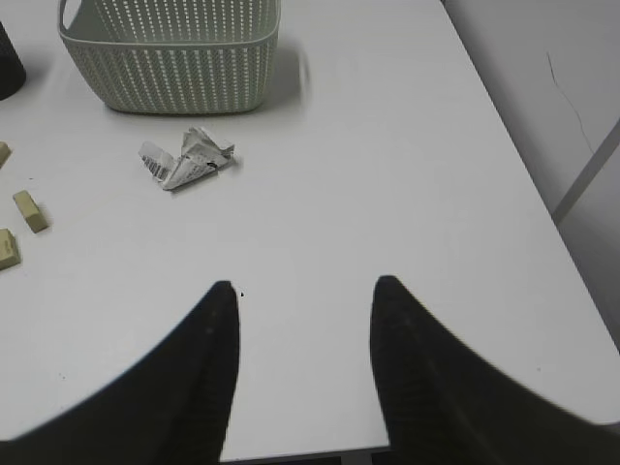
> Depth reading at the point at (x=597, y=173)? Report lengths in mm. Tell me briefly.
It's roughly 415 mm from the lens.
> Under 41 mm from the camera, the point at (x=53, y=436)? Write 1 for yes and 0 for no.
0
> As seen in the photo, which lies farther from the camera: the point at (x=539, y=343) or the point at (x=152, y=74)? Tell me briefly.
Farther: the point at (x=152, y=74)
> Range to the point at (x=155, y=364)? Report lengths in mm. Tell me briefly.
Roughly 80 mm.
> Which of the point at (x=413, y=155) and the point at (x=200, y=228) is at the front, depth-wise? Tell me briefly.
Going with the point at (x=200, y=228).
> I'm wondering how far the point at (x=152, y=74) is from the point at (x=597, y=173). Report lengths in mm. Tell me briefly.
Just about 408 mm.
